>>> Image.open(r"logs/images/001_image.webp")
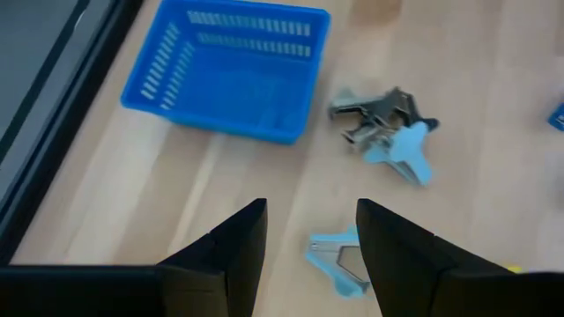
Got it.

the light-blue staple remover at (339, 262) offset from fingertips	right 3.4 centimeters, then down 10.0 centimeters, then forward 9.1 centimeters
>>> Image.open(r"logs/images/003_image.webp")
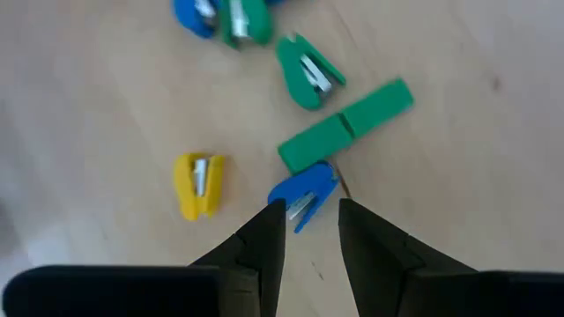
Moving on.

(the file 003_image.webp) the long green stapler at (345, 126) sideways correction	right 2.2 centimeters
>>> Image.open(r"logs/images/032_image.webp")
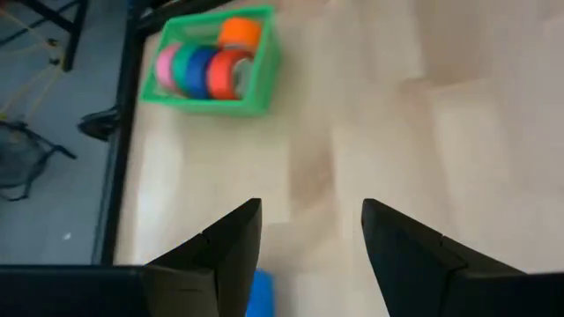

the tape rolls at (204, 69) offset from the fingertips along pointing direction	21.0 centimeters
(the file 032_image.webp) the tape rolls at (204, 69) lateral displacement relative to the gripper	left 9.3 centimeters
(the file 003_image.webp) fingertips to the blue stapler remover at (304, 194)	4.5 centimeters
